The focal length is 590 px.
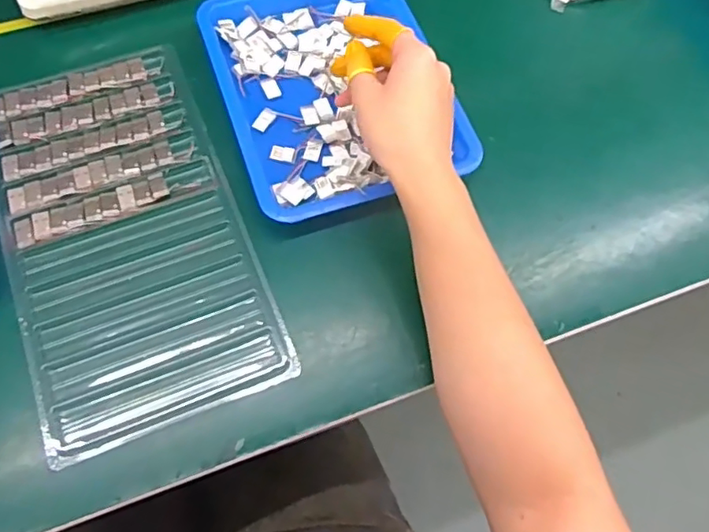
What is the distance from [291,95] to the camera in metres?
0.474

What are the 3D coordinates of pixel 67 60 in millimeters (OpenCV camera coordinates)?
(-256, -182, 487)

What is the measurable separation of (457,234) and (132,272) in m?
0.225

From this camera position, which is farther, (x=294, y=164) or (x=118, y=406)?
(x=294, y=164)

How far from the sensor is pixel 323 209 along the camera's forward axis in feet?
1.377

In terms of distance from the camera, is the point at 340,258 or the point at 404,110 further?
the point at 340,258

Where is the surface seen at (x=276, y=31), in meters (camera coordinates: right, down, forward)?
(-0.070, -0.203, 0.493)

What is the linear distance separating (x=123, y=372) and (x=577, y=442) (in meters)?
0.284

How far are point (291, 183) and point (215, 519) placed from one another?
12.60 inches

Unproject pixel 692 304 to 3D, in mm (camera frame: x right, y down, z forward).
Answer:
(660, 70, 1280)

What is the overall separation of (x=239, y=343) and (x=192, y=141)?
0.164 metres

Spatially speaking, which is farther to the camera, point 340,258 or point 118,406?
point 340,258

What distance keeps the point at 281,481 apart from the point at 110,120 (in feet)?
1.191

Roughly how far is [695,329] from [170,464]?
3.926 feet

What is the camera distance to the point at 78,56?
0.491m

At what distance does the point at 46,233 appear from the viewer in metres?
0.404

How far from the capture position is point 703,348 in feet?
4.185

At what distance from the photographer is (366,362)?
16.26 inches

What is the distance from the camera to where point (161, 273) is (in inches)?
16.26

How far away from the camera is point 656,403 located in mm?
1248

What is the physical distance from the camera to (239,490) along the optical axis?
0.555 meters
